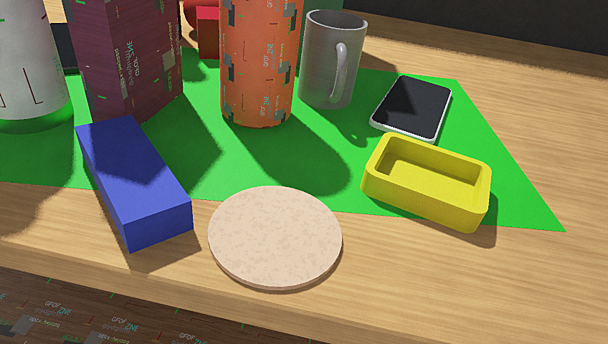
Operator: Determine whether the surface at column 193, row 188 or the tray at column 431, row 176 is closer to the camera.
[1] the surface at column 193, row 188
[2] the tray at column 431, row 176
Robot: [1] the surface at column 193, row 188
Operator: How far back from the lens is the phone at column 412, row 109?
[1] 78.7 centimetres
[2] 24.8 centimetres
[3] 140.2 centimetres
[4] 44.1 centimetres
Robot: [4] 44.1 centimetres
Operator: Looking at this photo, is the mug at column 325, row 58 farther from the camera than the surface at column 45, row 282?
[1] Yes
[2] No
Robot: [2] No
